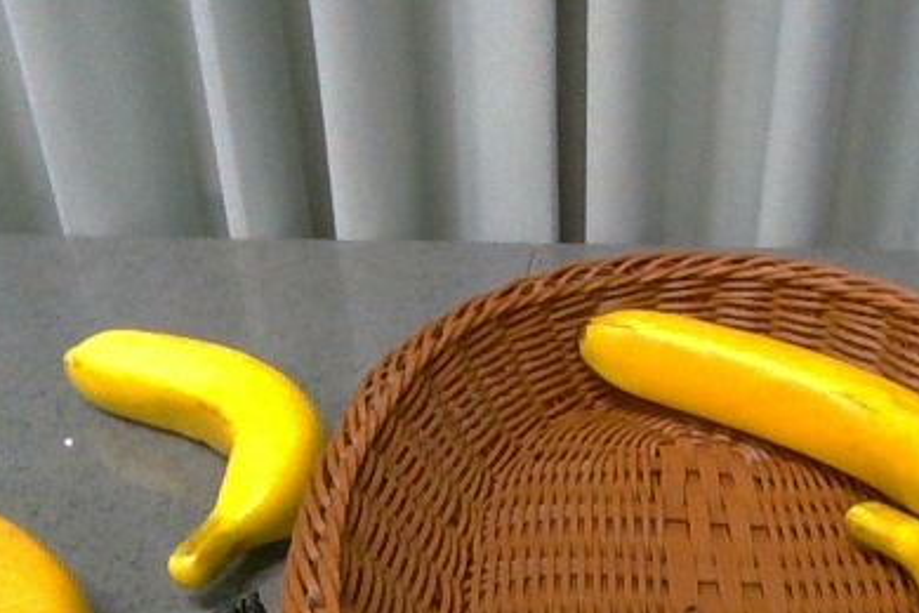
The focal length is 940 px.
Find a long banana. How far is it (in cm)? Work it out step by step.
Pixel: (837, 413)
Opposite edges: (780, 443), (820, 355)
Size in pixels = √((820 − 780)² + (443 − 355)²) = 97 px
Physical size ≈ 3.8 cm
Depth = focal length × physical size ÷ size in pixels = 940 × 3.8 ÷ 97 = 36.8 cm
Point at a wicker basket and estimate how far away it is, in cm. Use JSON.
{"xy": [580, 609], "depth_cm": 31.8}
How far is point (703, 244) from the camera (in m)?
0.687
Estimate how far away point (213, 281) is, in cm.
59.3
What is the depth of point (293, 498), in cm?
34.9
